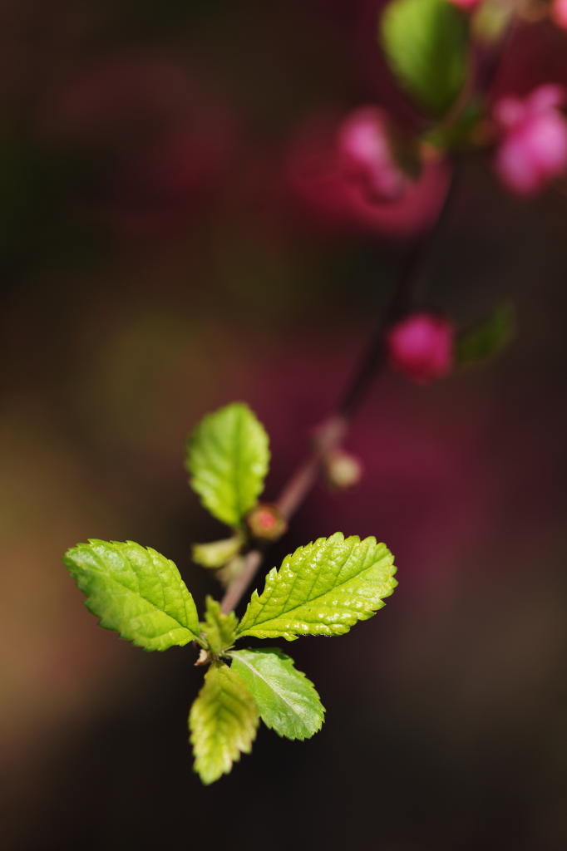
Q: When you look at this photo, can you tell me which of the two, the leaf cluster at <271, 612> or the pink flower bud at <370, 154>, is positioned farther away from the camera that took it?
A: pink flower bud
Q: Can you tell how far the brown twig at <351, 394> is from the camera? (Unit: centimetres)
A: 18.8
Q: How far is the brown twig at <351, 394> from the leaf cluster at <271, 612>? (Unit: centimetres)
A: 4.9
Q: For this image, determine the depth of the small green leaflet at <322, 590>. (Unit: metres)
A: 0.150
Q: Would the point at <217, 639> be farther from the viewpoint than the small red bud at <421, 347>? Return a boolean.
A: false
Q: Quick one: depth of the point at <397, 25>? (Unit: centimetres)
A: 17.8
